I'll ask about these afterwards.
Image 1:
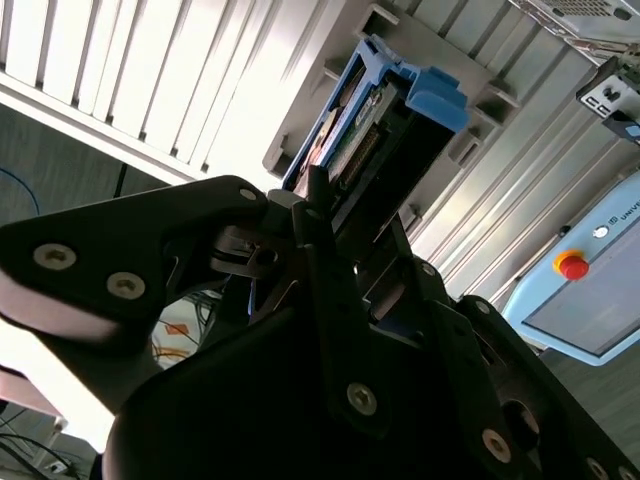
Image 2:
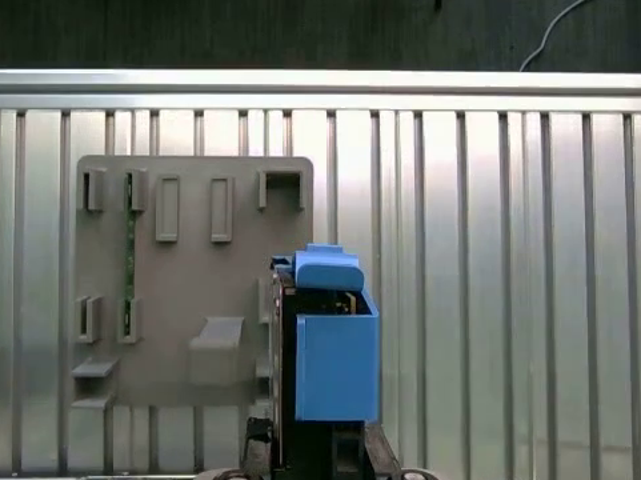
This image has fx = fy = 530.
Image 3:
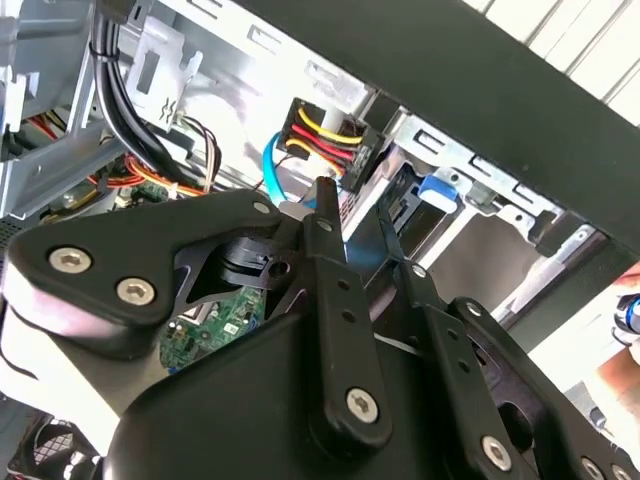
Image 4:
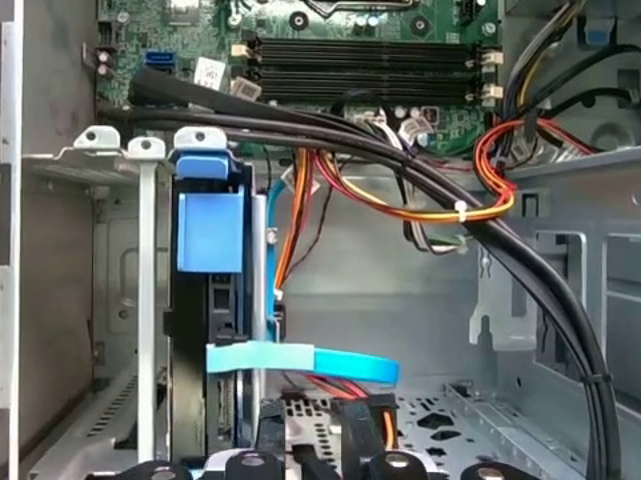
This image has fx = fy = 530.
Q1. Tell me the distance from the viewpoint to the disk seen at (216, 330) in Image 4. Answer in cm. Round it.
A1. 18 centimetres

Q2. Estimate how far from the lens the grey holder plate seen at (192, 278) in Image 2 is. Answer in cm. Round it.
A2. 45 centimetres

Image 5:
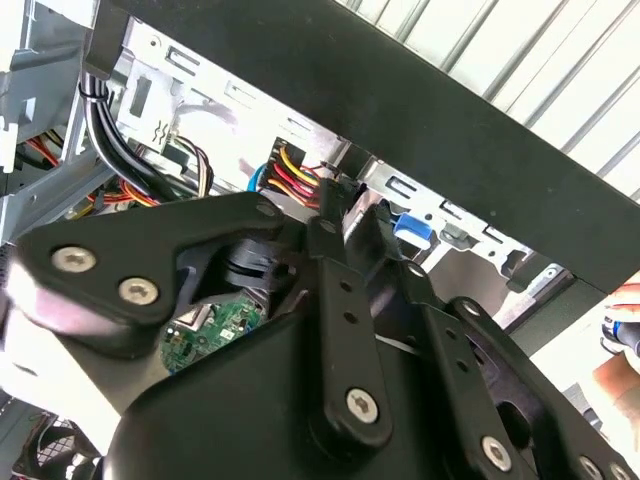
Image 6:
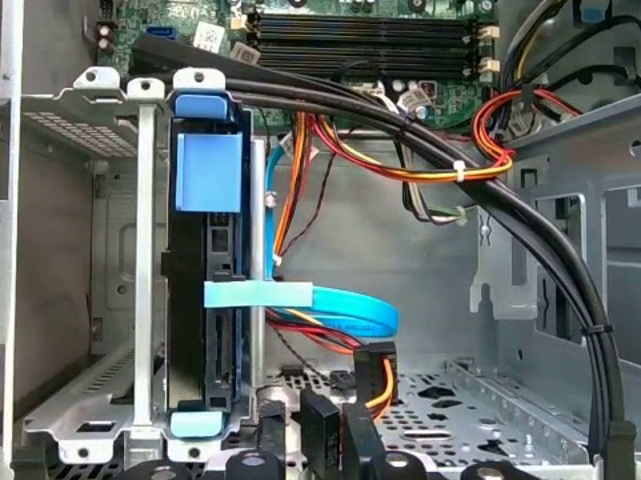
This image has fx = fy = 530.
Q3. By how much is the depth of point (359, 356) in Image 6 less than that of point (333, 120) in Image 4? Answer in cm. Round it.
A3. 7 centimetres

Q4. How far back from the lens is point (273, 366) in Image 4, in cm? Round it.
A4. 17 centimetres

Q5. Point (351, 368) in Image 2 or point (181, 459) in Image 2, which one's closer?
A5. Point (351, 368) in Image 2

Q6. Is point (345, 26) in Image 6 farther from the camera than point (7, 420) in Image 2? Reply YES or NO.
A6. NO

